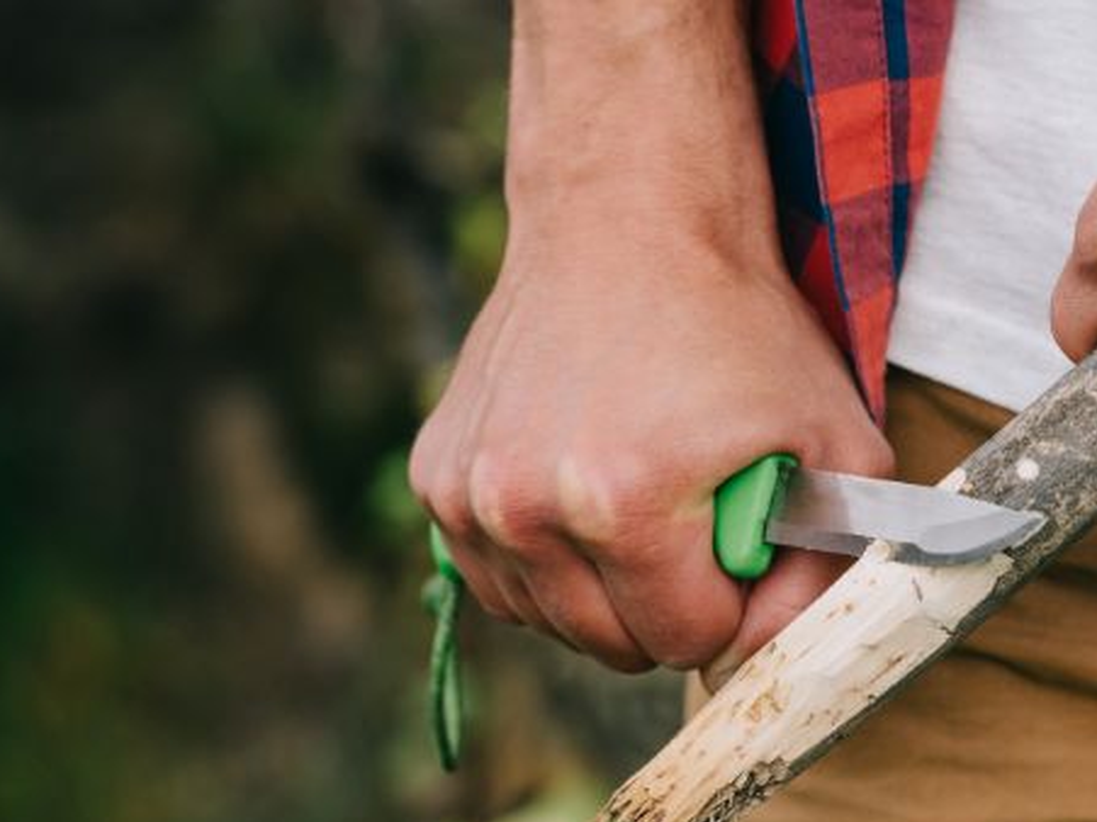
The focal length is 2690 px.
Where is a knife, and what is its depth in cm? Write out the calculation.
Location: (852, 519)
Edge pixels: (716, 511), (1039, 526)
Size in pixels = √((1039 − 716)² + (526 − 511)²) = 323 px
Actual size ≈ 7.9 cm
Distance = focal length × actual size / size in pixels = 2690 × 7.9 / 323 = 65.8 cm
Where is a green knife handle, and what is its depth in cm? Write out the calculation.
Location: (750, 516)
Edge pixels: (733, 575), (769, 453)
Size in pixels = √((769 − 733)² + (575 − 453)²) = 127 px
Actual size ≈ 3.2 cm
Distance = focal length × actual size / size in pixels = 2690 × 3.2 / 127 = 67.8 cm
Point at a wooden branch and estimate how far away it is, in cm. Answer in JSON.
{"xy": [872, 631], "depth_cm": 62.5}
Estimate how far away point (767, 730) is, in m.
0.63
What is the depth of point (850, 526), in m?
0.65
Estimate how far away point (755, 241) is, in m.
0.70
